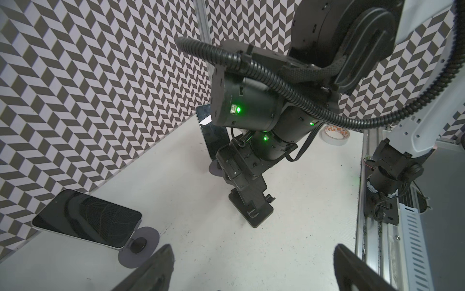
Is the phone at 78,215 leftwards compared to the claw?
Yes

tcp to the round-footed stand at 136,253 along the approach axis, how far
18.0 centimetres

How far does the hand need to go straight ahead to be even with the phone at 78,215?
16.9 centimetres

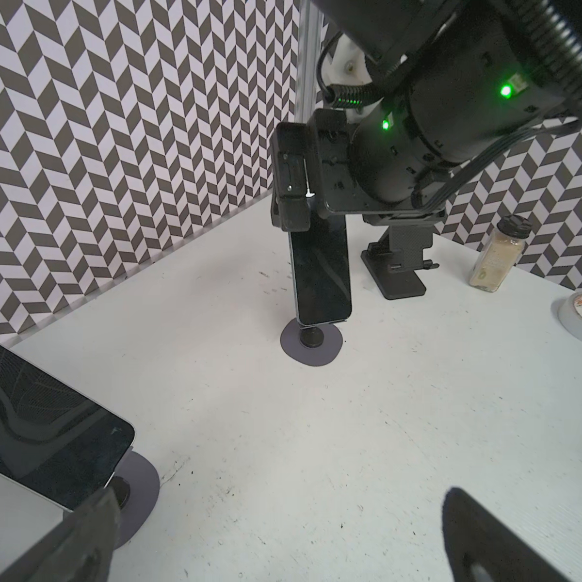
Is the phone stand at 311,344 leftwards compared to the claw?
No

tcp to the phone stand at 311,344 along the approach axis, how far
31.8 centimetres

